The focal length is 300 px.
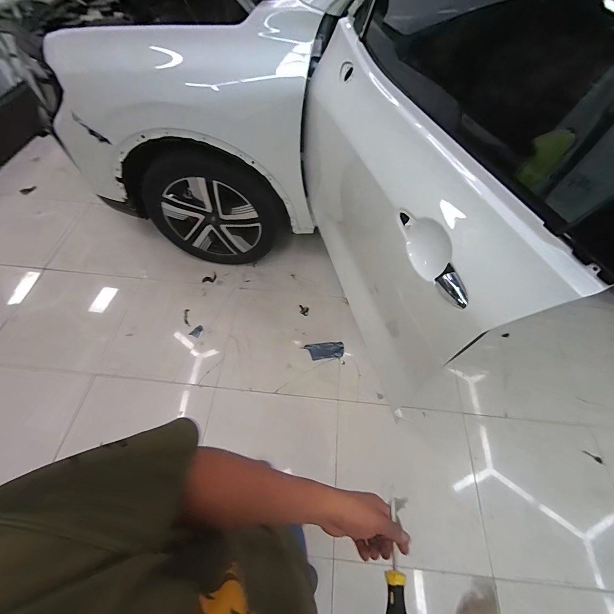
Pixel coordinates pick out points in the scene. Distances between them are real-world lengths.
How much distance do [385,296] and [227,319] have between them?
2.880 ft

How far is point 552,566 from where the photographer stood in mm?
1152

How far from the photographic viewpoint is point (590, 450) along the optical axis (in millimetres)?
1370

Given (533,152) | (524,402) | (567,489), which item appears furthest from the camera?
(524,402)

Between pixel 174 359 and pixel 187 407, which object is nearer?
pixel 187 407

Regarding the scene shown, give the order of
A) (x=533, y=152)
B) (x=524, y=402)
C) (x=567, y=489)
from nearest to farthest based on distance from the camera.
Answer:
1. (x=533, y=152)
2. (x=567, y=489)
3. (x=524, y=402)

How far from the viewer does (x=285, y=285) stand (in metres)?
1.80

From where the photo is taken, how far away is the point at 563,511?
4.504 feet

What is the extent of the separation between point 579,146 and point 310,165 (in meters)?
1.06

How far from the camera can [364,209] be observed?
130.9 centimetres

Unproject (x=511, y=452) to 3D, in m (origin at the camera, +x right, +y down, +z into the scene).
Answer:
(1.045, 0.748, 1.539)

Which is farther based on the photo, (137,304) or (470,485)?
(137,304)

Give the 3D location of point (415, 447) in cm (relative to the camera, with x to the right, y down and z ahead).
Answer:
(48.2, 62.7, 132.9)

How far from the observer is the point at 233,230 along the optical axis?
1.68m

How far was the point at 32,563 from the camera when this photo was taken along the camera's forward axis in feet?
0.44

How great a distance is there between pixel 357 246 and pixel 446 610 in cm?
144.7

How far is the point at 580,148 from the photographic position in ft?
3.94

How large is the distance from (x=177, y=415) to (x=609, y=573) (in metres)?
1.91

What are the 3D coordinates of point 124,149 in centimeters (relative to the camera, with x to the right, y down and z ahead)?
(-78.7, -67.6, 128.3)

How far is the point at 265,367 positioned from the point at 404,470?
31.28 inches

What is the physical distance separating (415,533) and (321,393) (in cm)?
66.3

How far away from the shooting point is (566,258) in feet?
1.29

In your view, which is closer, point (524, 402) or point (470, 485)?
point (470, 485)
